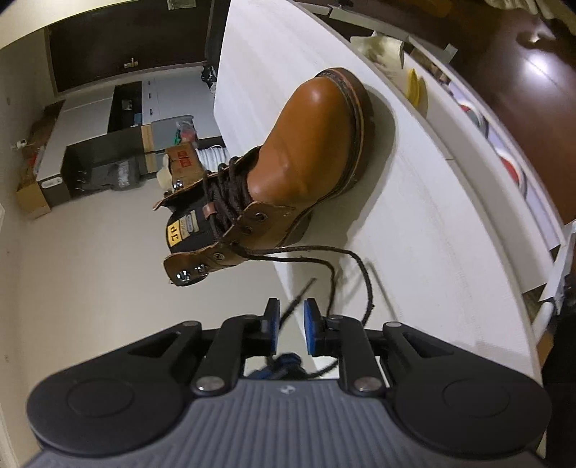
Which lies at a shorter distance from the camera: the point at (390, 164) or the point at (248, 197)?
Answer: The point at (390, 164).
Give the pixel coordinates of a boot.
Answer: (288, 169)
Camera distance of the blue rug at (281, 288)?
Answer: There isn't a blue rug in this view.
